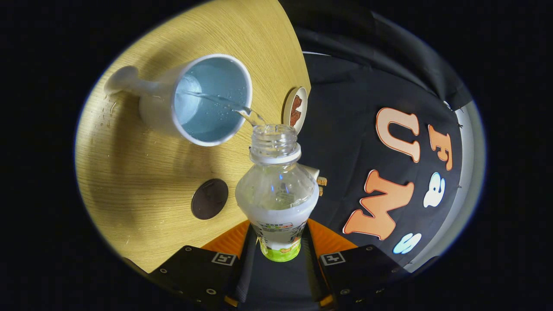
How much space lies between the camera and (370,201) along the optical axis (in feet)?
1.752

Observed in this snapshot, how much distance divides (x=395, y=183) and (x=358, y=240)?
367mm

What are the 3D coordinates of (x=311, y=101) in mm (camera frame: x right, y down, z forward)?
(173, -382, 711)

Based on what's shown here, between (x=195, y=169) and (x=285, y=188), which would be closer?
(x=285, y=188)

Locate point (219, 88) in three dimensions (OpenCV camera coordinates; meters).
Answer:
(-0.063, -0.085, 0.118)

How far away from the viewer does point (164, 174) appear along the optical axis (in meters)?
0.146

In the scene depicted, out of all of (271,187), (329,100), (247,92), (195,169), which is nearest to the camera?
(271,187)

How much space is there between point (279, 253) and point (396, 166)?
69.1 centimetres

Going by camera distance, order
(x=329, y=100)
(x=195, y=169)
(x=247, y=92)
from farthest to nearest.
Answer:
(x=329, y=100) → (x=195, y=169) → (x=247, y=92)

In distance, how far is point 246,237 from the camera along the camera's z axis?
0.101m

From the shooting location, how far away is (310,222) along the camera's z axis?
0.129 metres

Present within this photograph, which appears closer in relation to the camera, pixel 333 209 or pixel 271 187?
pixel 271 187

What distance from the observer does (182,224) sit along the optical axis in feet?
0.643

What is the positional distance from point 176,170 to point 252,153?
159mm

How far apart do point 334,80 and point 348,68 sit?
0.197 meters

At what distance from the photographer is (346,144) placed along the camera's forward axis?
2.025 ft

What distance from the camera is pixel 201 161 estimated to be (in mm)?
208

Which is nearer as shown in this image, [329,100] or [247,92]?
[247,92]

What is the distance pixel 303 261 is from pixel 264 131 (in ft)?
2.708

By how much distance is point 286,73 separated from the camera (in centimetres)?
33.0

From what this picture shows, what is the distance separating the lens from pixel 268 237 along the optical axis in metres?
0.106

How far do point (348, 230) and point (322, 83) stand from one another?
932 mm

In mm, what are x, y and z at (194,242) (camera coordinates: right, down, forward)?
(-203, 219, 231)
